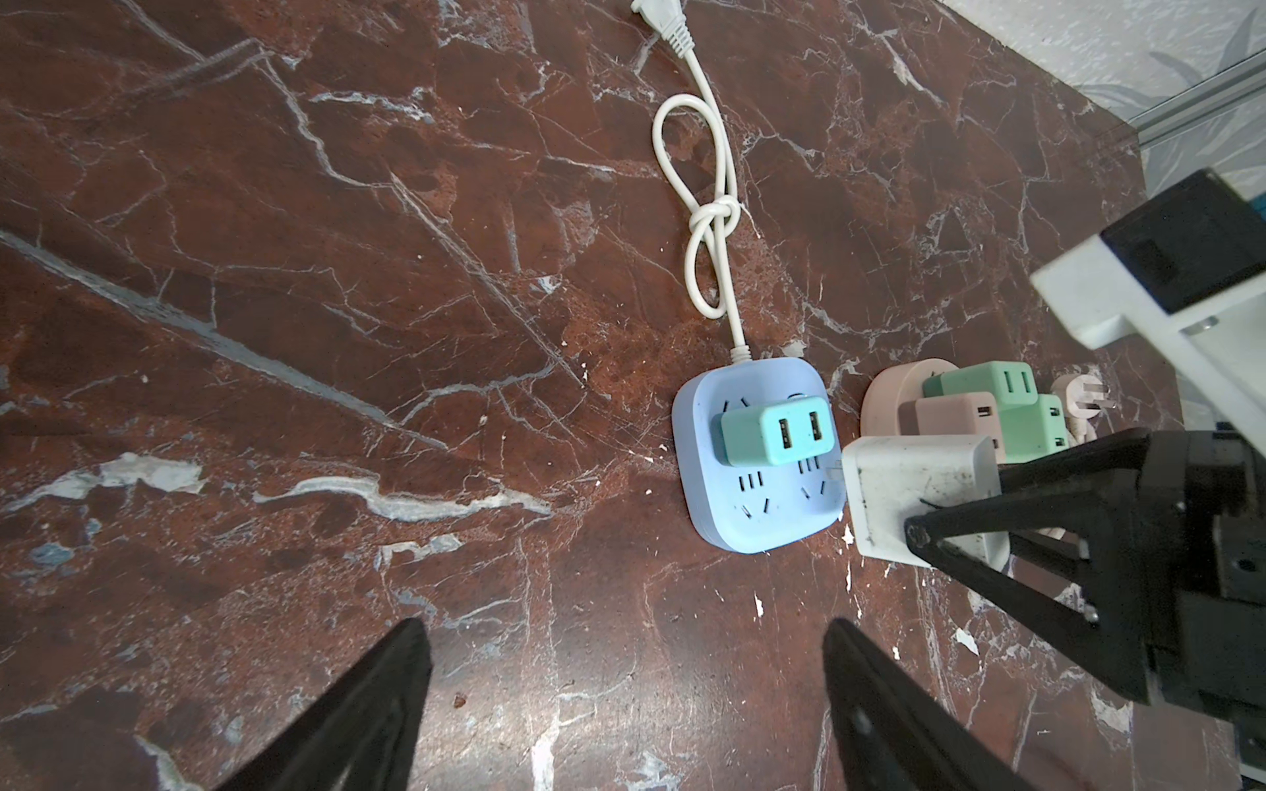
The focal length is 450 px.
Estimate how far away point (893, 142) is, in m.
0.385
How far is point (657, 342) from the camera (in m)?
0.271
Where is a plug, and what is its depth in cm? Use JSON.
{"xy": [780, 432], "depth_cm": 20.1}
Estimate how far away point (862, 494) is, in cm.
22.0
